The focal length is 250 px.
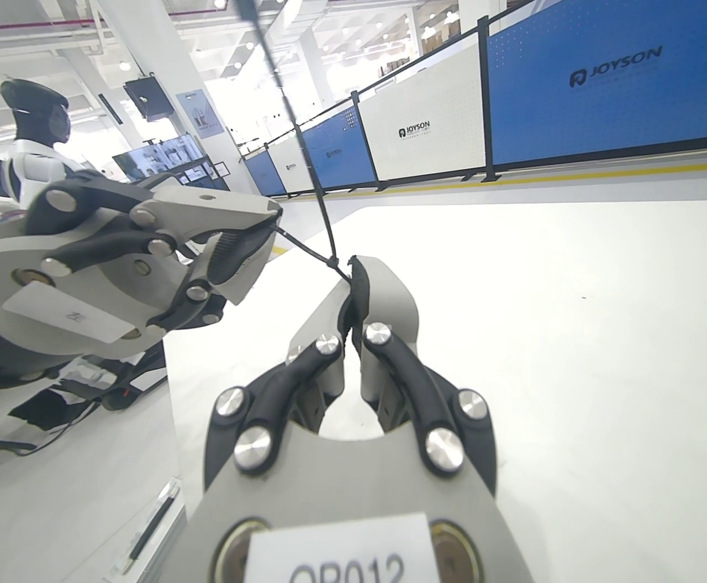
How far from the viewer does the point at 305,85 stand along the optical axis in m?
4.34

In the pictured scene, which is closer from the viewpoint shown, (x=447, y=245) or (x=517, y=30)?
(x=447, y=245)

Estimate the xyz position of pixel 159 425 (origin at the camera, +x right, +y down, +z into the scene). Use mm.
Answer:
(-977, 709, 1146)

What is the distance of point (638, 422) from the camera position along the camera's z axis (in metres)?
0.16

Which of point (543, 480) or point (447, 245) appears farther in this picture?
point (447, 245)

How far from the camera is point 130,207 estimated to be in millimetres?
101

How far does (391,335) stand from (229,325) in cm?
39.8

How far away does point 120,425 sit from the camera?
48.33 inches

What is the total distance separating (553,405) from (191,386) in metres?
0.39

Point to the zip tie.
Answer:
(308, 166)

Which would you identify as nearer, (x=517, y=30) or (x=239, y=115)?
(x=517, y=30)

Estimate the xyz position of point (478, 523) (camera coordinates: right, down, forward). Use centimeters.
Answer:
(2.1, 4.9, 4.8)

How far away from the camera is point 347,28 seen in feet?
13.47

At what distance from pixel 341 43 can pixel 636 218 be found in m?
5.55

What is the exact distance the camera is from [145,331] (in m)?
0.13

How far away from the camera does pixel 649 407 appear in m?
0.16

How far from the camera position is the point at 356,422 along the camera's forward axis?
0.21m

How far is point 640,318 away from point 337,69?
5.58m
